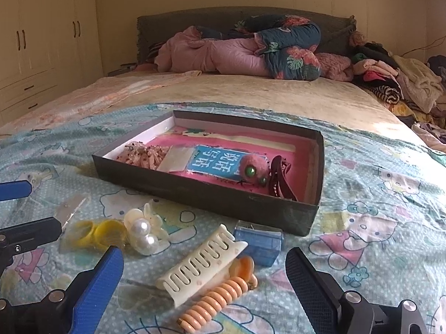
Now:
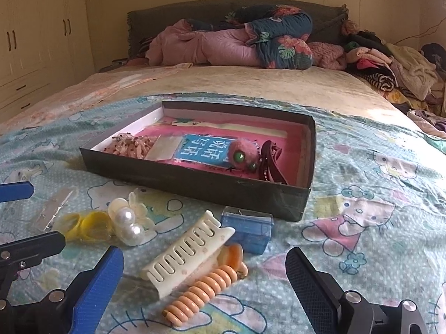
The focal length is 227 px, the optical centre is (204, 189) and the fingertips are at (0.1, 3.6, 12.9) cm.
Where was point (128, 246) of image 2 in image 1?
[142, 255]
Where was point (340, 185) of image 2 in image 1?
[346, 201]
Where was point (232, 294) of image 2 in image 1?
[243, 304]
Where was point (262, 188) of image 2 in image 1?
[272, 203]
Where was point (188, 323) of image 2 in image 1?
[200, 330]
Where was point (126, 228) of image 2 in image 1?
[141, 238]
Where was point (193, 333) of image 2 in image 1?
out of view
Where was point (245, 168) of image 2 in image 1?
[255, 182]
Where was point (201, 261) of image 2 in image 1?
[215, 273]
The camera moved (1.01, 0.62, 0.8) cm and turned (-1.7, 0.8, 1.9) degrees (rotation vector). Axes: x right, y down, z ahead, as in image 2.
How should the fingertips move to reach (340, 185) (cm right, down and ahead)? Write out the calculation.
Match in image 1: (346, 201)
Lens distortion: too large to triangulate
Depth by eye ≈ 24.2 cm
Right of the camera ≈ 16.8 cm
Down from the camera ≈ -0.5 cm
Offset = (right, down, depth) − fingertips = (16.8, -0.5, 24.2) − (0.1, 3.6, 12.9) = (16.7, -4.1, 11.3) cm
Is that point where the fingertips would close? no
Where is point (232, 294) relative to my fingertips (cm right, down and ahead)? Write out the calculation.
Match in image 1: (243, 304)
Lens distortion: too large to triangulate
Depth by eye ≈ 16.1 cm
Right of the camera ≈ 2.2 cm
Down from the camera ≈ 8.1 cm
Offset = (right, down, depth) − fingertips = (2.2, 8.1, 16.1) − (0.1, 3.6, 12.9) = (2.1, 4.5, 3.2) cm
Is that point where the fingertips would close? no
